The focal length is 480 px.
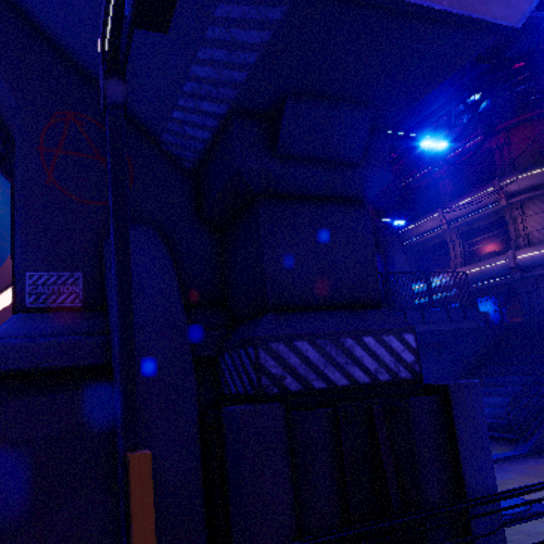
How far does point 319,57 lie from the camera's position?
6.58 meters

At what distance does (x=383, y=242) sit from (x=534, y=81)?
11497 millimetres

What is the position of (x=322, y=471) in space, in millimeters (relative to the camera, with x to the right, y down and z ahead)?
(666, 2685, 6316)

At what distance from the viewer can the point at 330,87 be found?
7.29 m

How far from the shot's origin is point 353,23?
6.02 m

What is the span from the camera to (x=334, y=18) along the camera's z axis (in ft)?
19.4

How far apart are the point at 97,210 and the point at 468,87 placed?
59.3 feet

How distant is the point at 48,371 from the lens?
7223 mm

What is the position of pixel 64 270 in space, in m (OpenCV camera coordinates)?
(-3.66, -0.01, 8.23)

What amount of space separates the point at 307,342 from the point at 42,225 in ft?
16.6

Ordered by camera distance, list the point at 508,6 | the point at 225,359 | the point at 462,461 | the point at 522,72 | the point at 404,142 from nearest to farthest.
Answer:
the point at 508,6
the point at 462,461
the point at 225,359
the point at 404,142
the point at 522,72

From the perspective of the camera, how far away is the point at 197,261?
927cm

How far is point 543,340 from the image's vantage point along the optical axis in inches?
831

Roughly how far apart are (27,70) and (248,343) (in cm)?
659

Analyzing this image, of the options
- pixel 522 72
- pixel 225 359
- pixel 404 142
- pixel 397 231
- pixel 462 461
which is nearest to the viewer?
pixel 462 461

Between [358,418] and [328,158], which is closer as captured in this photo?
[358,418]

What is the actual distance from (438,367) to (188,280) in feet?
53.1

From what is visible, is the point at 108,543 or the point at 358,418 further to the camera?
the point at 108,543

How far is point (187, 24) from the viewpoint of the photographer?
670cm

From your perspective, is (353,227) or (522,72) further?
(522,72)

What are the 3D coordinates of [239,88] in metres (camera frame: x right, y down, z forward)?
(-0.50, -2.65, 7.05)

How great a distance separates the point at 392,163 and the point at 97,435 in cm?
2153

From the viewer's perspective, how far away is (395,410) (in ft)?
22.4
